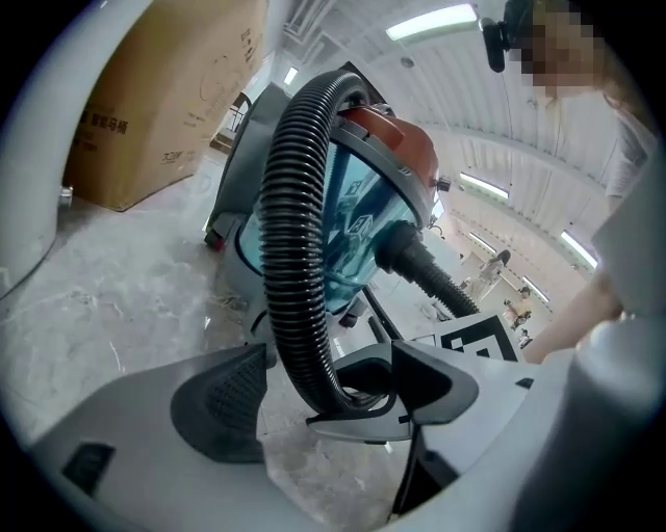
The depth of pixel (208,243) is 0.320 m.
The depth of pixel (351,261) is 0.230 m.
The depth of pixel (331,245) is 0.214 m.
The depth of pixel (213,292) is 0.259 m.
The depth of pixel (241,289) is 0.245 m.
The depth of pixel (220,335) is 0.213 m.
